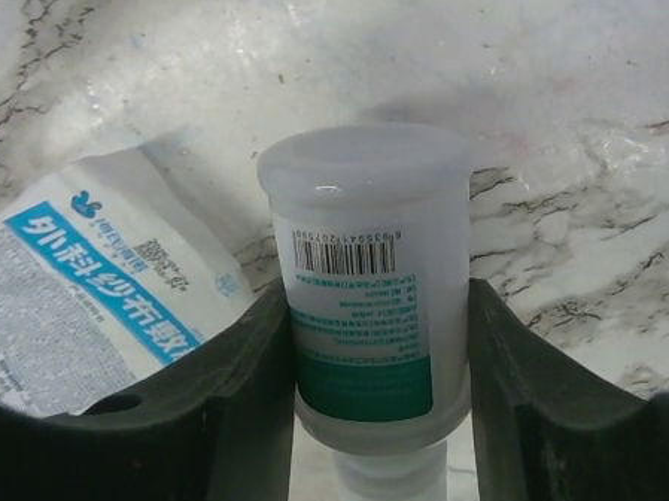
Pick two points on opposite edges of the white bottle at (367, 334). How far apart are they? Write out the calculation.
Real size ≈ 3.6 cm
Edges: (297, 346), (466, 319)
Size in pixels = √((466 - 297)² + (346 - 319)²) = 171 px
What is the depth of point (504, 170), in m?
0.17
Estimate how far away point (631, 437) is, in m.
0.04
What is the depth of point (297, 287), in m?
0.12
